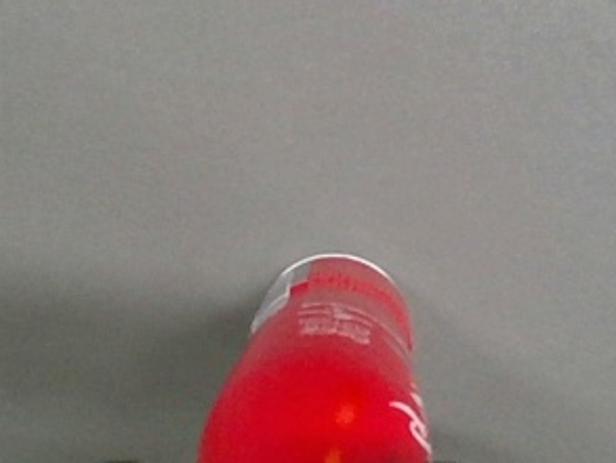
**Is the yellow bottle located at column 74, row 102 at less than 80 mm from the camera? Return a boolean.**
I'd need a view that shows the yellow bottle, and this one doesn't.

